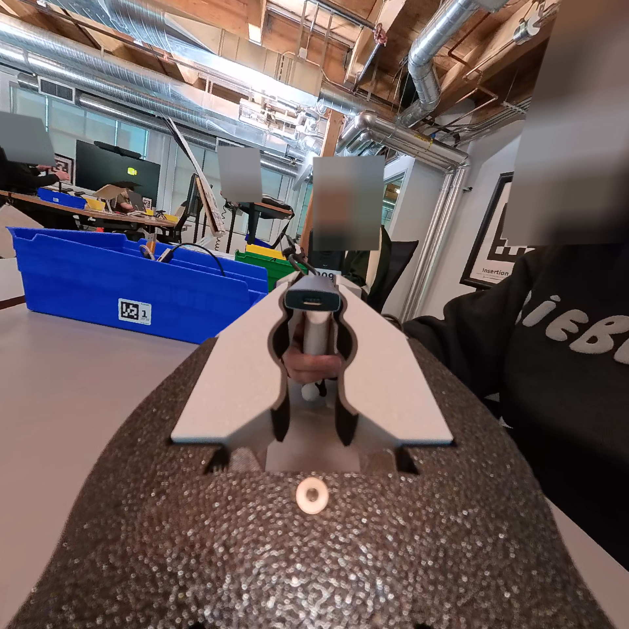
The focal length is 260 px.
- Straight-line distance, pixel (481, 308) to pixel (468, 160) in centimetres? Just the number.
= 412.2
- I need the actual distance from pixel (146, 251) to pixel (68, 6), not the on-screen one. [centimetres] Just the number.
= 431.4
- Is it pixel (481, 308) or pixel (627, 417) that's closer to the camera?
= pixel (627, 417)
- What's the camera depth reading for pixel (560, 351) in centimetres? Just the number.
= 30.4
- Between pixel (68, 6) and pixel (524, 23), which is nearer the lens?
= pixel (524, 23)
- How much farther from the camera is pixel (468, 160) than pixel (146, 251) in centimetres? Just the number.
= 316.1
